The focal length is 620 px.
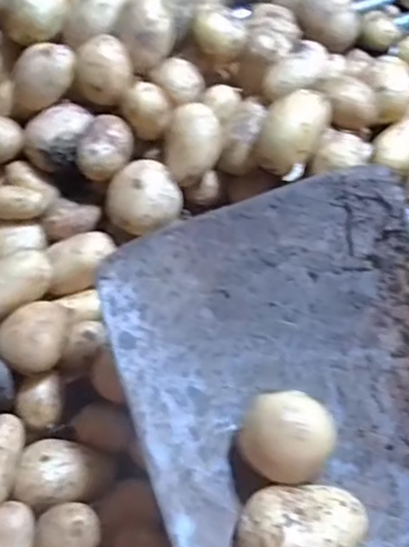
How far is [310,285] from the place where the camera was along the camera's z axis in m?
0.39

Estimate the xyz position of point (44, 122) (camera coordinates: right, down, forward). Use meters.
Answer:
(-0.120, -0.112, 0.469)

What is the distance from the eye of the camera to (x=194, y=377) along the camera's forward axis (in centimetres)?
37.6

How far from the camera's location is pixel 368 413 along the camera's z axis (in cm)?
37.2

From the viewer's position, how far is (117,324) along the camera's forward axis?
0.37m

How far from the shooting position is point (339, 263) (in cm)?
38.1

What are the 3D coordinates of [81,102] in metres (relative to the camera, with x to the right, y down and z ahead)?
(-0.093, -0.129, 0.477)

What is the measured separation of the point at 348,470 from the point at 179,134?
0.856 feet

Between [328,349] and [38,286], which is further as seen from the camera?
[38,286]

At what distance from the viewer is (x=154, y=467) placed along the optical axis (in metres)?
0.33

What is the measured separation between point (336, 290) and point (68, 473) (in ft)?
0.67

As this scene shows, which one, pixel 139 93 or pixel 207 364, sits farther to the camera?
pixel 139 93

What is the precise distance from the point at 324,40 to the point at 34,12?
25.3 cm

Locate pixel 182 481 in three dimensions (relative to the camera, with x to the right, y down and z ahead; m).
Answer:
(-0.012, 0.114, 0.337)

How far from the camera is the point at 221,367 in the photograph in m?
0.38

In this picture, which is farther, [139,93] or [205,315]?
[139,93]

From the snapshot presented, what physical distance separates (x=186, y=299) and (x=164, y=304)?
14 mm

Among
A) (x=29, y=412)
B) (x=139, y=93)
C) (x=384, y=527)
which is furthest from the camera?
(x=139, y=93)

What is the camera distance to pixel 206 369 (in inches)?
14.98

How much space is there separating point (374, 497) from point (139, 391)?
0.15 meters

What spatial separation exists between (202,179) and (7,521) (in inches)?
10.85

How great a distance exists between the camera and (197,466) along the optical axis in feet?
1.15

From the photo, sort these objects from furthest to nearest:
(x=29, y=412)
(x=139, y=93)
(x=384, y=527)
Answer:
(x=139, y=93)
(x=29, y=412)
(x=384, y=527)
